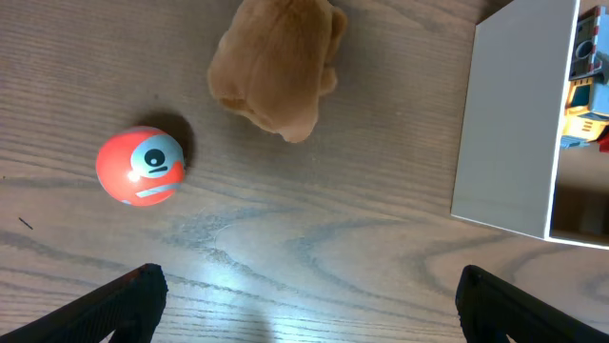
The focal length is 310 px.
Which way across the photo must the brown plush toy located at <271, 75> be dragged so that it reaches the round red-and-blue toy located at <140, 156>? Answer right or left.
Left.
To head to the brown plush toy located at <271, 75>, should the round red-and-blue toy located at <140, 156> move down or up in the image?
Up.
